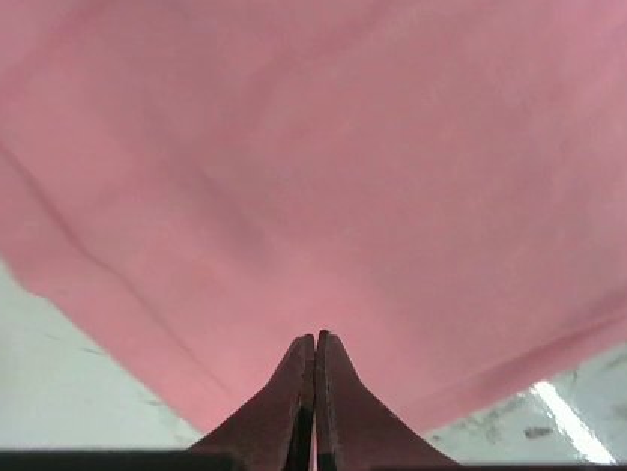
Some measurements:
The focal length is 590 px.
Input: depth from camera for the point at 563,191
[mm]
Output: 172 mm
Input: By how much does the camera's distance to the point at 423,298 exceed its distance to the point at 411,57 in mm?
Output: 34 mm
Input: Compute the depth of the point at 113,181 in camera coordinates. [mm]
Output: 176 mm
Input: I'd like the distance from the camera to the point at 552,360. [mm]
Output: 200 mm
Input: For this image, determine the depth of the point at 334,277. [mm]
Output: 188 mm
